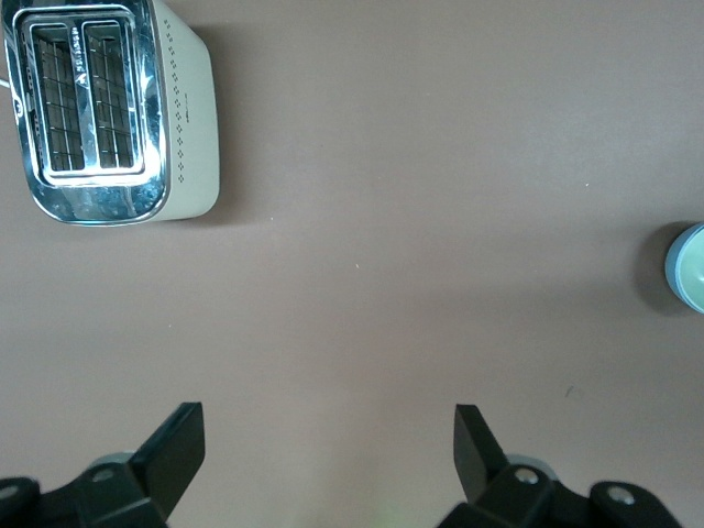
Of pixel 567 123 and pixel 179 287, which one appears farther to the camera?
pixel 179 287

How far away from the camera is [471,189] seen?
1.928ft

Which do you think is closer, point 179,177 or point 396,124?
point 179,177

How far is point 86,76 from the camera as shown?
17.11 inches

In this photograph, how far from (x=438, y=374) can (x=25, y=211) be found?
645mm

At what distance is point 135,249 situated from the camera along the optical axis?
0.61 m

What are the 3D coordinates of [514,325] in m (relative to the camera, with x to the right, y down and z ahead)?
(0.230, 0.082, 0.616)

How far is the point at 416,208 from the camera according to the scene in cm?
59.3

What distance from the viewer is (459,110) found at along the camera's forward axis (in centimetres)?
57.2

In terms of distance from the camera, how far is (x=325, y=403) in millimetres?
643

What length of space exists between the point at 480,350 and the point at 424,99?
1.189 feet

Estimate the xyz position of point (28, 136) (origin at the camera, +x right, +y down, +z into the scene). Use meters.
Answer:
(-0.344, -0.138, 0.444)

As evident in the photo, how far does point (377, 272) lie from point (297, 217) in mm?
137

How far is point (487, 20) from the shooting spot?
0.55 m

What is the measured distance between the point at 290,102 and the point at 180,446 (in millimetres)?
526

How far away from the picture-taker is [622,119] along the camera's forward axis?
1.862 ft

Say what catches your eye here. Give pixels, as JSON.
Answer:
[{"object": "bowls", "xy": [692, 268]}]

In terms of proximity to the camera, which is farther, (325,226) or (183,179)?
(325,226)
